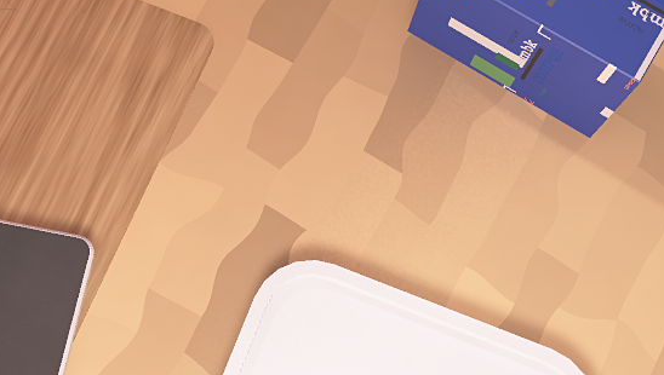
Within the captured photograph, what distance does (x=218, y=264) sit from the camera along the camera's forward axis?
1.913ft

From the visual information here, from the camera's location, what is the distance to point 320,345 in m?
0.571

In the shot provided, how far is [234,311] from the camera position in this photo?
57.5 centimetres

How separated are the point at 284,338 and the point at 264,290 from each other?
28mm

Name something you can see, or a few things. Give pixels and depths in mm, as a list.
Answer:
- box (547, 9): 566 mm

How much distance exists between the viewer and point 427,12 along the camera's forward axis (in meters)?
0.613

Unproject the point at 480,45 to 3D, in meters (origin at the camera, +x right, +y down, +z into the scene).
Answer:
(0.087, -0.083, 0.611)

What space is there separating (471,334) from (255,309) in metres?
0.121

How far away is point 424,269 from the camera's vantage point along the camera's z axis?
59.4cm

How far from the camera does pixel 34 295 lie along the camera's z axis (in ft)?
1.829

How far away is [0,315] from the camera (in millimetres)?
552

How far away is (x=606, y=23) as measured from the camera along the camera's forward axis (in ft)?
1.858

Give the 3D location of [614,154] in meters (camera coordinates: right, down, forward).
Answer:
(0.169, -0.020, 0.630)
